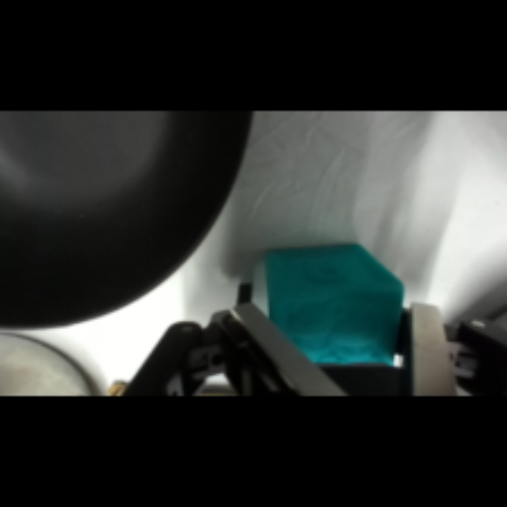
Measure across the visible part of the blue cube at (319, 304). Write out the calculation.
True size ≈ 5.3 cm
Edge pixels: (268, 304), (401, 304)
Size in the image = 401 - 268 = 133 px
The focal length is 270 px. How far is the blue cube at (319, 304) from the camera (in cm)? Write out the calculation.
Depth = focal length * true size / size in the image = 270 * 5.3 / 133 = 10.8 cm
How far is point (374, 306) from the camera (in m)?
0.109
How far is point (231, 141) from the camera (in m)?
0.087
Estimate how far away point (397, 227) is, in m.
0.152
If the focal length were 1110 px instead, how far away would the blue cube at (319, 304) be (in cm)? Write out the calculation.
Depth = focal length * true size / size in the image = 1110 * 5.3 / 133 = 44.2 cm
